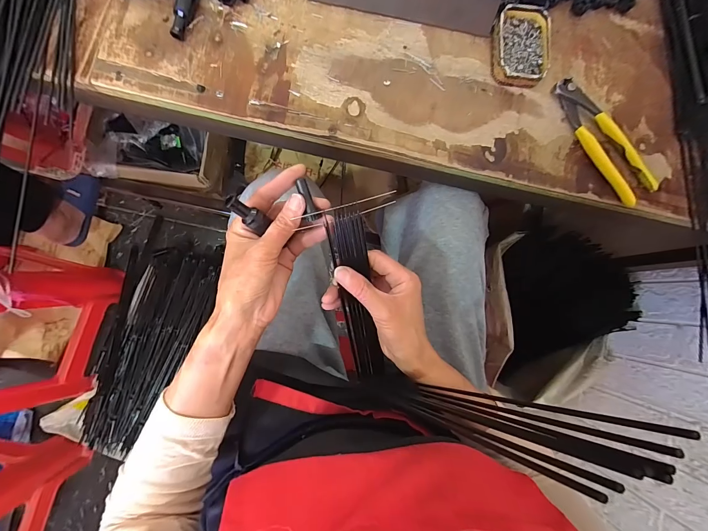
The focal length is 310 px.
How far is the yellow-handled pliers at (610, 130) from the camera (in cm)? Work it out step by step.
Edges: (567, 77), (650, 191)
Actual size across the view ≈ 16.3 cm
Size in pixels = √((650 - 567)² + (191 - 77)²) = 141 px
Depth = focal length × actual size / size in pixels = 310 × 16.3 / 141 = 35.8 cm
